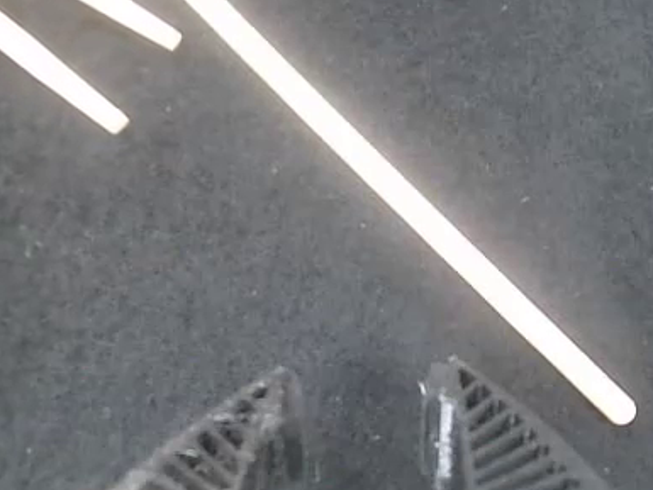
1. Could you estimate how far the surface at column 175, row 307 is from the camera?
149 mm, roughly.
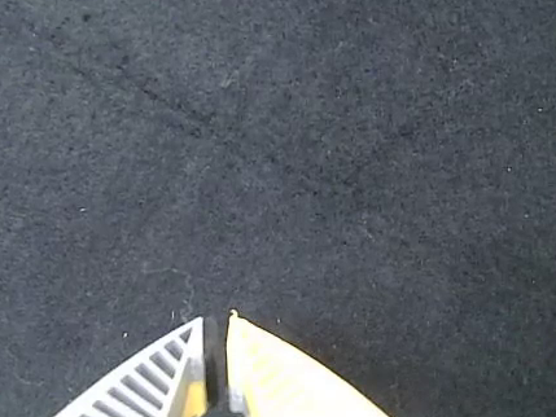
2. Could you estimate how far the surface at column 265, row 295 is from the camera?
176 mm, roughly.
